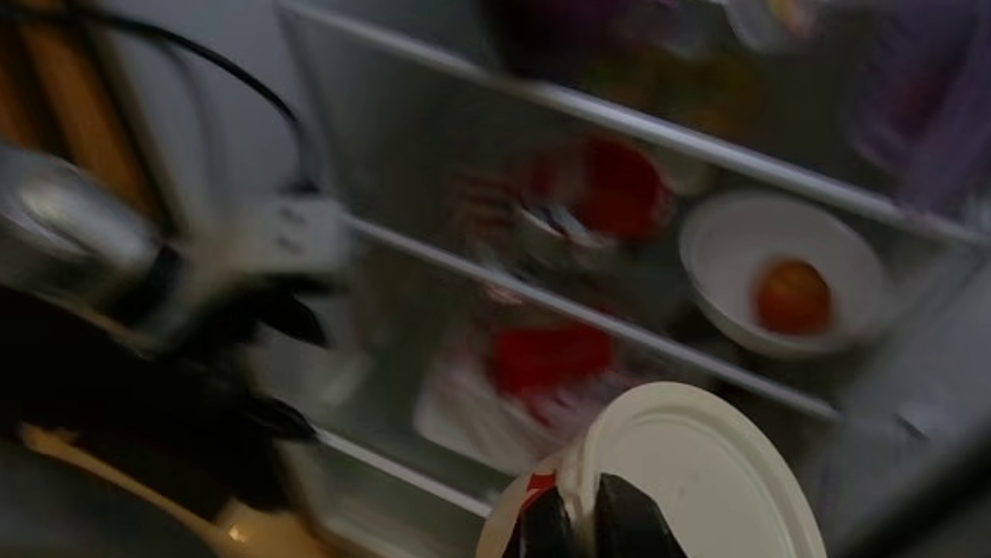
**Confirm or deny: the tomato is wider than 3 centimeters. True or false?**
True

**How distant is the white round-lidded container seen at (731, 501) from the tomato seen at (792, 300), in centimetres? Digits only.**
41.0

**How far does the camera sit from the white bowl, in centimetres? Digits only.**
55.2

